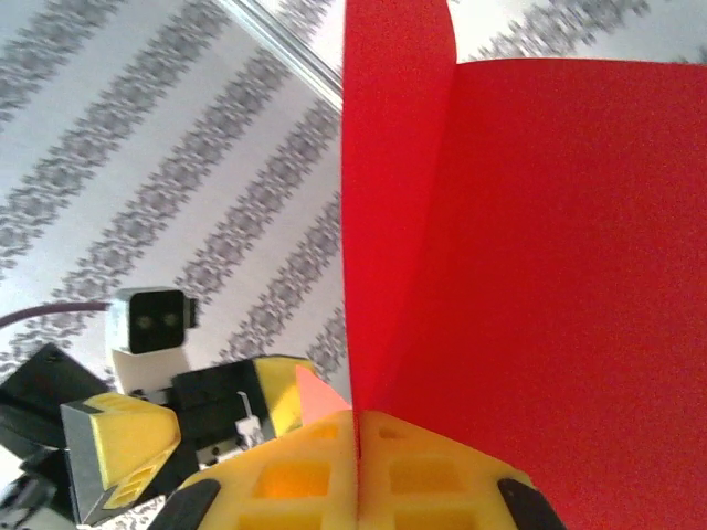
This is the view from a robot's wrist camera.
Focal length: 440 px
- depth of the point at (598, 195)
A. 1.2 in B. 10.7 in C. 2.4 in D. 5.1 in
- D.
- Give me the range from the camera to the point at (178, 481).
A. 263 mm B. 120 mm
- A.
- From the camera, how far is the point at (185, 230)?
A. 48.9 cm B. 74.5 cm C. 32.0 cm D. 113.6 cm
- B.
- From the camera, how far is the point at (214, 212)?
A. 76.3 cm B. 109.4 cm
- A.
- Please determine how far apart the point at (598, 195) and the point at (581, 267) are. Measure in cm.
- 2.2 cm
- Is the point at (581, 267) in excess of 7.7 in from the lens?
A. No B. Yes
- A.
